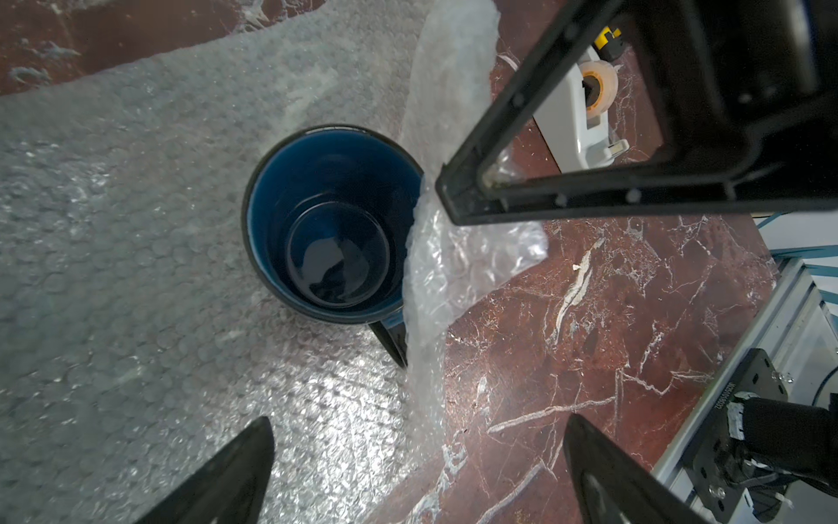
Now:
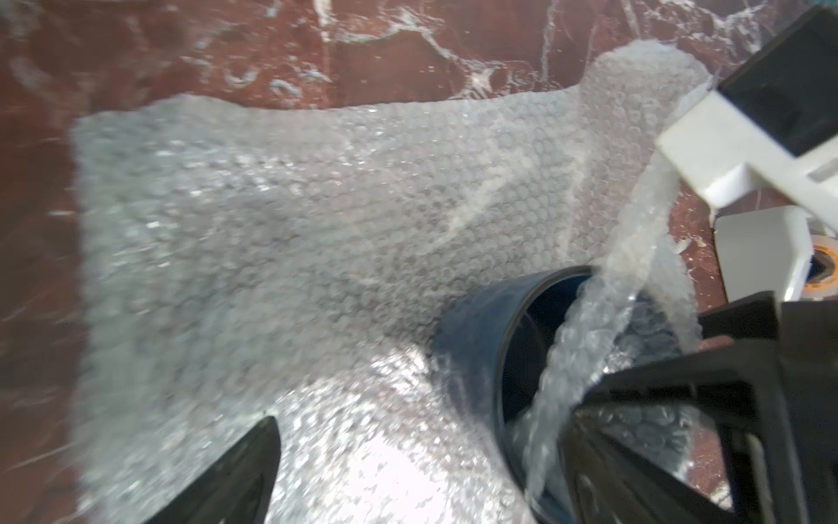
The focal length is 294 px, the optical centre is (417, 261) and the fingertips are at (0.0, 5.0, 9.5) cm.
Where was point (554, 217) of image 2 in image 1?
[365, 120]
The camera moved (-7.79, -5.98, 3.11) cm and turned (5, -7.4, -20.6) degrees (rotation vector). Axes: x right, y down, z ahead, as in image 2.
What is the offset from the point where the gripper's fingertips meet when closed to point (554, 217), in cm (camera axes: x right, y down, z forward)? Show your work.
In image 1: (365, 120)
Lens distortion: small
With the camera's turn undone = (365, 120) rotated by (-5, 7.4, 20.6) degrees = (450, 148)
Disparity in x = 450 - 554 = -104 px
Pixels from centre = 450 - 417 = 33 px
Depth = (focal length · move right - pixels from centre · move ahead) / disparity = (294 · (-7.79) - 33 · 3.11) / (-104) = (-2290.26 - 102.63) / (-104) = -2392.89 / (-104) = 23.0 cm
Right of the camera ≈ 10.7 cm
Down from the camera ≈ -3.2 cm
From the fingertips = (right, down, depth) - fingertips = (10.7, -3.2, 23.0) - (0.0, 5.0, 9.5) = (10.7, -8.2, 13.5) cm
Would the fingertips close on that exact spot? no
